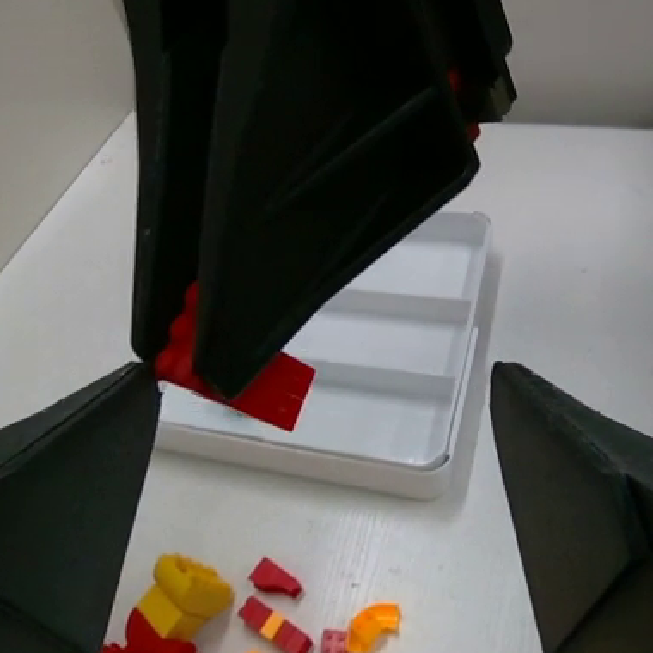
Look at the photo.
Query: How far left/right must the TCP travel to sit in line with the white tray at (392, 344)?
Result: right by 4.8 cm
Query: What's the forward offset of the white tray from the fingertips along the tool axis?
Result: 25.9 cm
